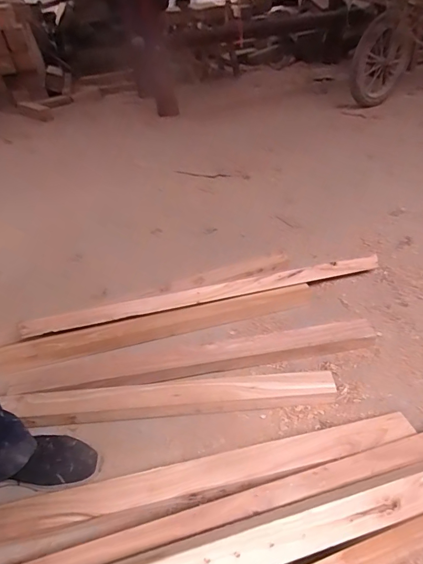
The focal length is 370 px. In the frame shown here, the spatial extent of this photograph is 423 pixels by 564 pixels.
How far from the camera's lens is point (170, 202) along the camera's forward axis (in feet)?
5.75

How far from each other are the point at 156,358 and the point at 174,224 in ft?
2.67

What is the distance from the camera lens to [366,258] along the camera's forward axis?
1.05m

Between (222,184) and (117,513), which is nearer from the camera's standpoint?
(117,513)

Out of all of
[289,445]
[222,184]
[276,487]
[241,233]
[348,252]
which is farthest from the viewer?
[222,184]

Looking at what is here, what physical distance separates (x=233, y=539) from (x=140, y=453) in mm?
298

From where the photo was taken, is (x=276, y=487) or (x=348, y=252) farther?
(x=348, y=252)

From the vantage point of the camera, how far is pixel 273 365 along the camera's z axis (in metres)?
0.84

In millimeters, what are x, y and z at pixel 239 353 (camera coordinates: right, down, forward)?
(65, 168, 838)

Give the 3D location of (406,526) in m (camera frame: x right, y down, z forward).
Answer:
(0.288, 0.361, 0.484)

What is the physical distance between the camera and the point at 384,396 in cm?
72.7

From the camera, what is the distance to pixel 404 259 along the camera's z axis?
44.31 inches

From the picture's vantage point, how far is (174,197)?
1773 mm

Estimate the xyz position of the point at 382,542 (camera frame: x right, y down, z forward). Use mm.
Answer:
(246, 374, 470)

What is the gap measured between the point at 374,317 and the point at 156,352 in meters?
0.56

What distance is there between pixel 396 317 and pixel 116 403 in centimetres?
70.9

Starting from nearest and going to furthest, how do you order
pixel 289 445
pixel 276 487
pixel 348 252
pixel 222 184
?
pixel 276 487 < pixel 289 445 < pixel 348 252 < pixel 222 184

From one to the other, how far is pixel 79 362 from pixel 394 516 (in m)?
0.73

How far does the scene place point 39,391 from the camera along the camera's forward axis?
797 mm

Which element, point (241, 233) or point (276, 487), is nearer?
point (276, 487)

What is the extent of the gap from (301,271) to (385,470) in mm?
567

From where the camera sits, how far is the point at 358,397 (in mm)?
740

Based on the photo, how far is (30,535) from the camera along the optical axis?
56.0 cm
